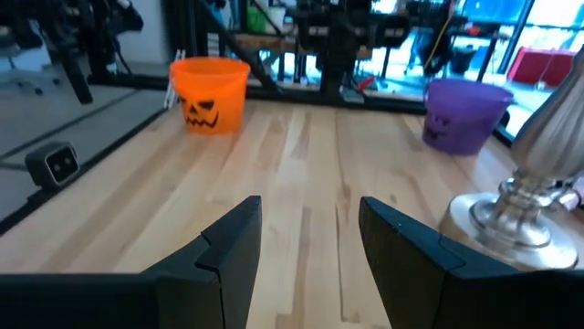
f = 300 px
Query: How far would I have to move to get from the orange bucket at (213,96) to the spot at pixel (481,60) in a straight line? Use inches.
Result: 183.1
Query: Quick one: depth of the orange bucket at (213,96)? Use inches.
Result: 20.5
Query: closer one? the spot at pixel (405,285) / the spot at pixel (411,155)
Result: spot at pixel (405,285)
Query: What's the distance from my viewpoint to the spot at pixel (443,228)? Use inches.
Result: 14.3
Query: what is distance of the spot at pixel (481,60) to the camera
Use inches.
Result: 159.1
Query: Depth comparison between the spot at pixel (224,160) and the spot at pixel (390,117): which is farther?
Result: spot at pixel (390,117)
